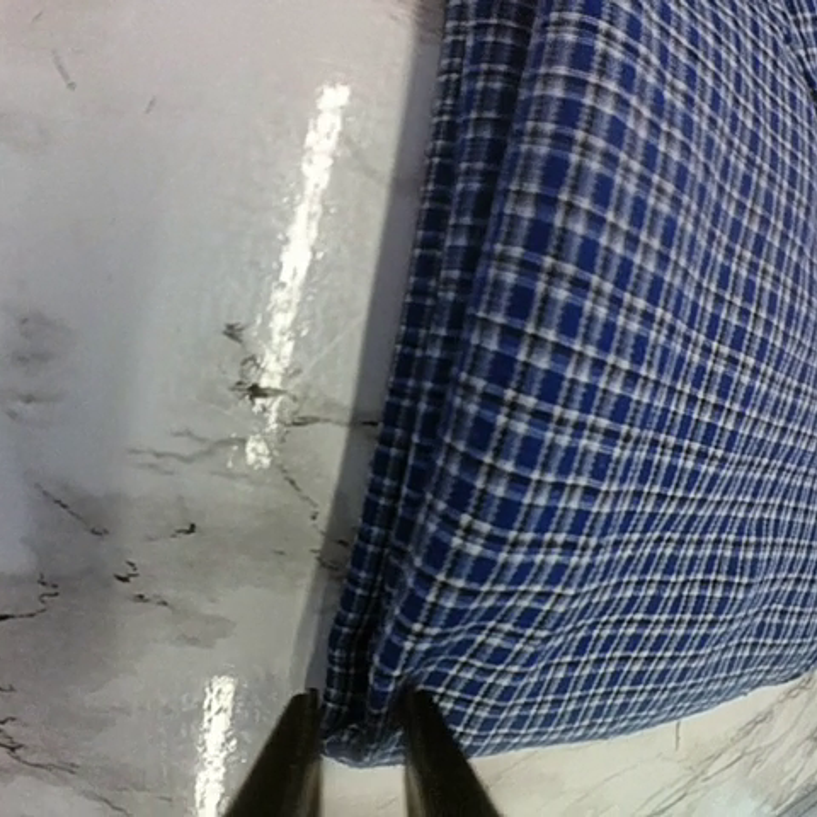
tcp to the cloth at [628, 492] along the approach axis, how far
10 mm
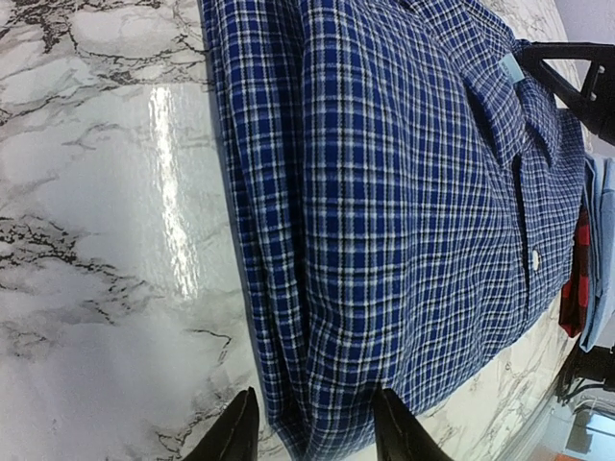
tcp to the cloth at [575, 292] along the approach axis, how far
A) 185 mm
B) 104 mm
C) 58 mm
A)
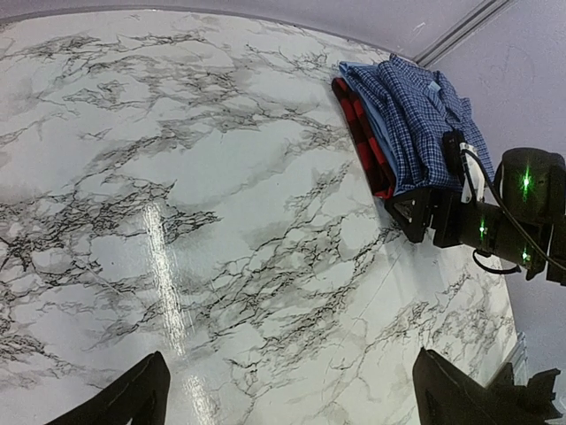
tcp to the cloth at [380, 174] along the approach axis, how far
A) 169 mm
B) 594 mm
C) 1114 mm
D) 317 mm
D)
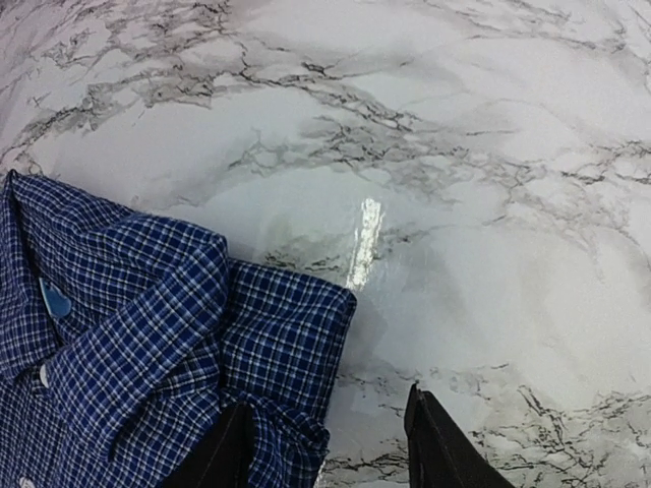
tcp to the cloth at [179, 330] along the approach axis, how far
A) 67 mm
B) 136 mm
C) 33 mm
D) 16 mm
C)
